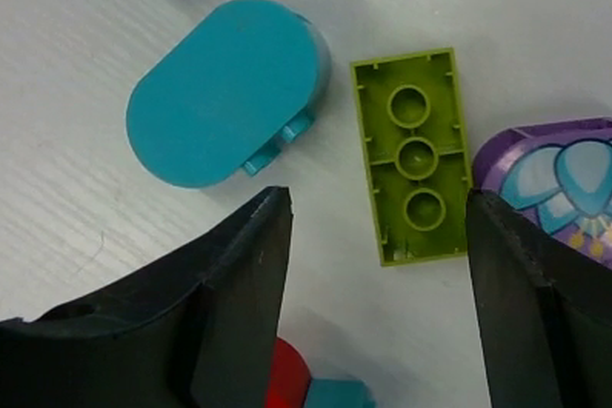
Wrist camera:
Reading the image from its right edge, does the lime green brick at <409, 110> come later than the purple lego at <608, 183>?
Yes.
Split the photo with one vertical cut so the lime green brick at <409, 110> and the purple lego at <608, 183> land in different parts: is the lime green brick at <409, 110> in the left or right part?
Left.
